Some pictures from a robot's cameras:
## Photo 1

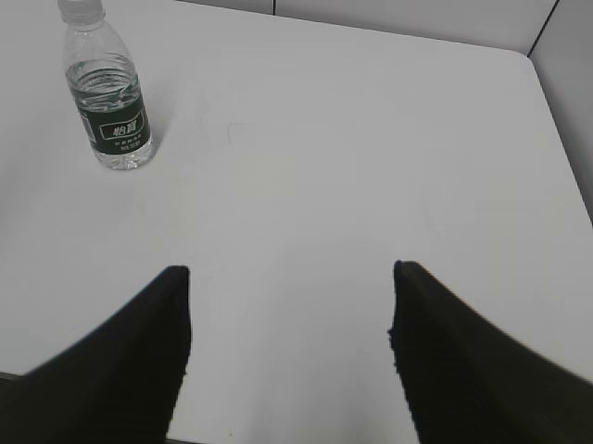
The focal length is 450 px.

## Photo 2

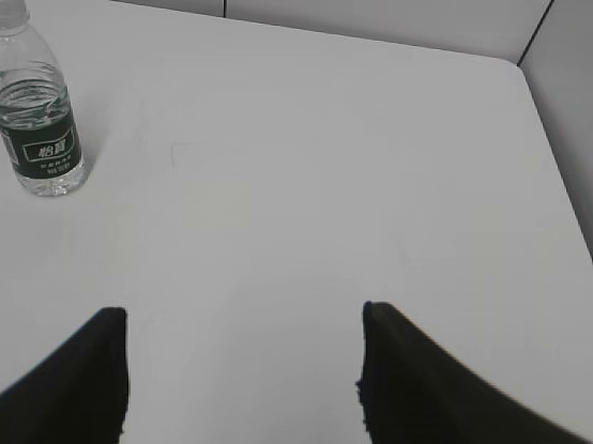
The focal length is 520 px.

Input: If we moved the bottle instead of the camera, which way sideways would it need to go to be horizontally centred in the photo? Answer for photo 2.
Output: Right.
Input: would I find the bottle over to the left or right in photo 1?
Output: Left.
